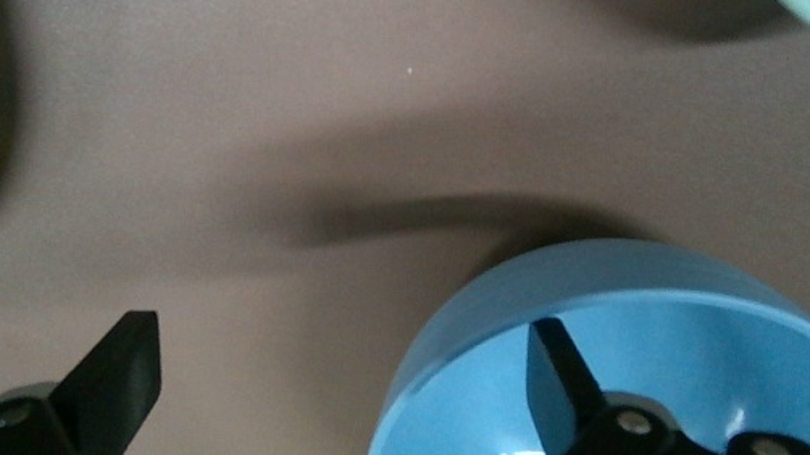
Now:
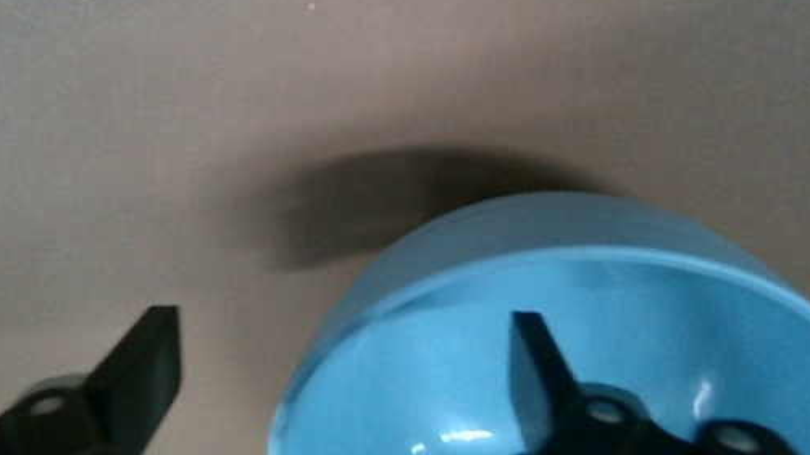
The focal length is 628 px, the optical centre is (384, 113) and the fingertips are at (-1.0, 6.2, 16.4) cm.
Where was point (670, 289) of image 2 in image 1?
[705, 323]
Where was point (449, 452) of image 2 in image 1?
out of view
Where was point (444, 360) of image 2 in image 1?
[497, 384]
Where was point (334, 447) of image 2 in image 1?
out of view
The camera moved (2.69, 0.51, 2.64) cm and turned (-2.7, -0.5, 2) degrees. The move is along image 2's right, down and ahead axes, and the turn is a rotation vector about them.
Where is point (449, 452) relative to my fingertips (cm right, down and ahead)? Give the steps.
Match in image 1: out of view, so can't triangulate
Estimated depth ≈ 18.7 cm
Right of the camera = (x − centre x) × depth ÷ focal length = (449 − 384) × 18.7 ÷ 628 = 1.9 cm
Down from the camera = (y − centre y) × depth ÷ focal length = (452 − 113) × 18.7 ÷ 628 = 10.1 cm
From the fingertips = (right, down, depth) − fingertips = (1.9, 10.1, 18.7) − (-1.0, 6.2, 16.4) = (2.9, 3.9, 2.3) cm
Between the fingers? no
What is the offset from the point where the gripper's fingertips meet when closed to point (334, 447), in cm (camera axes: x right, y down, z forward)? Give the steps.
Match in image 1: out of view, so can't triangulate
Estimated depth ≈ 16.2 cm
Right of the camera = (x − centre x) × depth ÷ focal length = (334 − 384) × 16.2 ÷ 628 = -1.3 cm
Down from the camera = (y − centre y) × depth ÷ focal length = (447 − 113) × 16.2 ÷ 628 = 8.6 cm
From the fingertips = (right, down, depth) − fingertips = (-1.3, 8.6, 16.2) − (-1.0, 6.2, 16.4) = (-0.3, 2.4, -0.2) cm
Between the fingers? no
